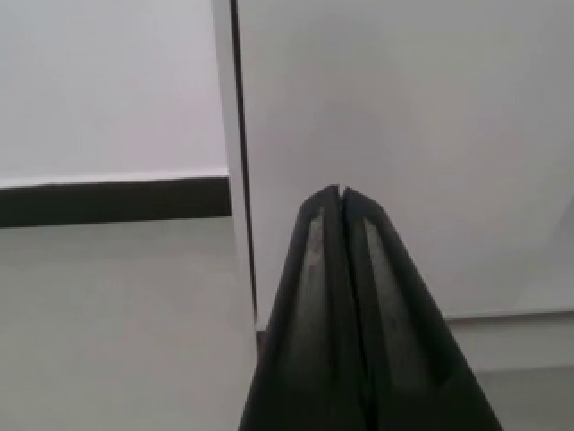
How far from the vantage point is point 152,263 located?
0.69m

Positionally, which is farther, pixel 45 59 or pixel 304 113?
pixel 45 59

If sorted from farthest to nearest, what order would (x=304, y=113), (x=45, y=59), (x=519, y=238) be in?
(x=45, y=59)
(x=519, y=238)
(x=304, y=113)

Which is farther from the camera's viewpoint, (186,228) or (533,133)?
(186,228)

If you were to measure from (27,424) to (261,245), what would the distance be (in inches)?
13.68

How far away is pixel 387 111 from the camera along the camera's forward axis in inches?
13.23

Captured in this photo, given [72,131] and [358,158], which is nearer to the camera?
[358,158]

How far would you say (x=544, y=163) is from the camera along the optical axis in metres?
0.38

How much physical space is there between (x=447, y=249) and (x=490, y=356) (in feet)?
0.82

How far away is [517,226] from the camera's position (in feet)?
1.39

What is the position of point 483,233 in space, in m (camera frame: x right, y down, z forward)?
(0.144, 0.013, 0.428)

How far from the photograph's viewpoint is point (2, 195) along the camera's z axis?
67.9 cm

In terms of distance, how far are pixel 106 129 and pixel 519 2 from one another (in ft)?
1.53

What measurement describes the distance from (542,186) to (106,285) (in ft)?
1.59

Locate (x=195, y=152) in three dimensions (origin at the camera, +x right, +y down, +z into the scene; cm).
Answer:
(-10.5, -7.1, 66.9)

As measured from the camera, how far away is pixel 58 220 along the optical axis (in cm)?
71.1

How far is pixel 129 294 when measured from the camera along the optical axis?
0.67 meters

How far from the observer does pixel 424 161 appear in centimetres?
36.8

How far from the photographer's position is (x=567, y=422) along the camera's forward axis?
23.35 inches

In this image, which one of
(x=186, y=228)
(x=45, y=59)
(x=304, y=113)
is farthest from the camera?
(x=186, y=228)

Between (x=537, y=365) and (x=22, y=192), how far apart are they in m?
0.61

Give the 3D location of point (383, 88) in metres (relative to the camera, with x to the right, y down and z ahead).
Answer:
(0.053, -0.070, 0.324)

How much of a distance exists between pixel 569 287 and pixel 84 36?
508 mm
